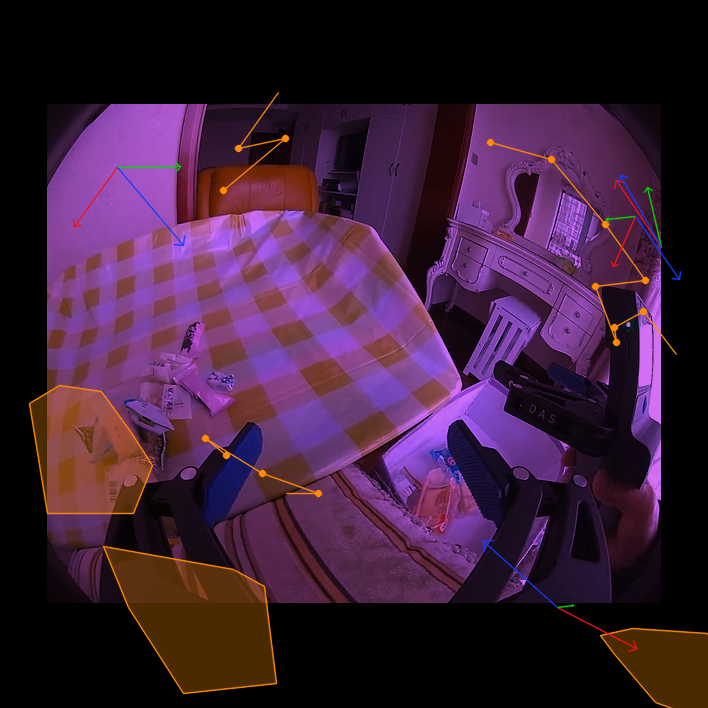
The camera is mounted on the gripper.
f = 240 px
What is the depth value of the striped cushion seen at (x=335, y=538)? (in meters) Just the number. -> 0.139
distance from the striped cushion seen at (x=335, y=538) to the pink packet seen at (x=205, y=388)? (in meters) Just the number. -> 0.220
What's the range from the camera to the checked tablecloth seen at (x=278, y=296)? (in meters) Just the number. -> 0.448
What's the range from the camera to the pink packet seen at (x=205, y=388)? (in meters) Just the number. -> 0.244
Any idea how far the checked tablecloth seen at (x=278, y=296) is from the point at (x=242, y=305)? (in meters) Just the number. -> 0.075
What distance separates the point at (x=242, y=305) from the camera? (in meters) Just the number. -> 0.424
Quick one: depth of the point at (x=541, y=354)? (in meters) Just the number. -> 1.378
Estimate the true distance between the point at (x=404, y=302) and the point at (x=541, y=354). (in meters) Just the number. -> 1.650
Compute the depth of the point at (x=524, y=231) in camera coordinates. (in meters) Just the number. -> 1.178
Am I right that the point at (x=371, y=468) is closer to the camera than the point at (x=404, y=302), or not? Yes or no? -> Yes.
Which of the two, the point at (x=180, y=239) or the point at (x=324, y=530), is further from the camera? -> point at (x=180, y=239)
